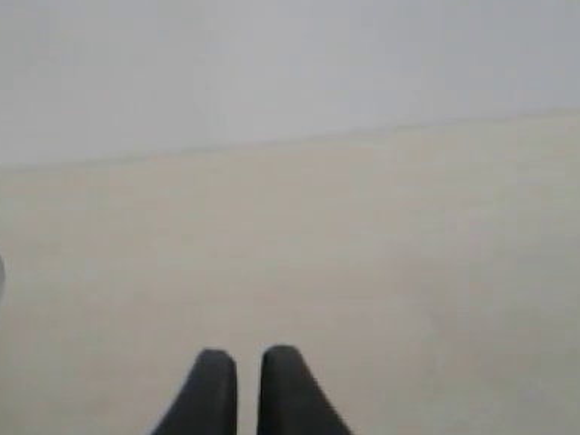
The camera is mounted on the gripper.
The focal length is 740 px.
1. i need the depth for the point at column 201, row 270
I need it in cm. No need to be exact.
50
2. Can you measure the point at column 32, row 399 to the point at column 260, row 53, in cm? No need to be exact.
35
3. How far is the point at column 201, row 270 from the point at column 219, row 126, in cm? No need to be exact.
20
